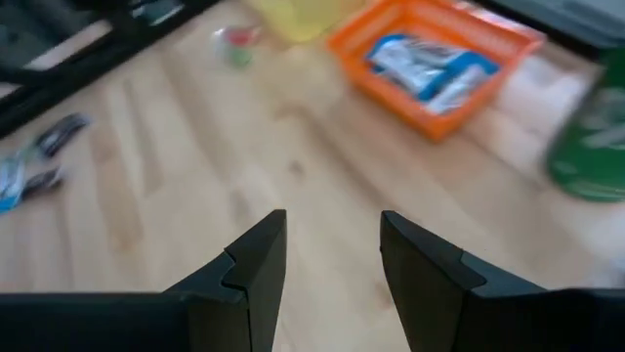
fingertips → the can at pixel x=587, y=151: 188 millimeters
the orange basket at pixel x=435, y=20 in-plane TCP correction: 113 millimeters to the right, 89 millimeters up
tool tip to the orange basket at pixel x=435, y=20 along axis: 257 millimeters
